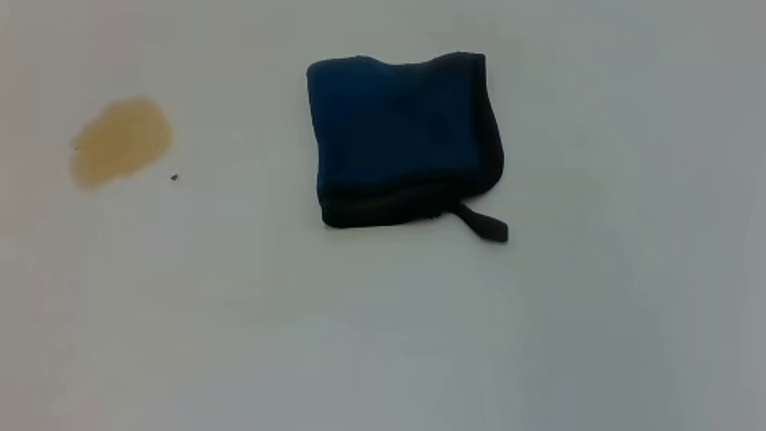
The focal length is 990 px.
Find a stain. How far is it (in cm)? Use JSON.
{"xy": [127, 139], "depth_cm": 60.6}
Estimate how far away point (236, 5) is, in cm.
66.5
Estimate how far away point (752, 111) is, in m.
0.59
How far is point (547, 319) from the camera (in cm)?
51.8
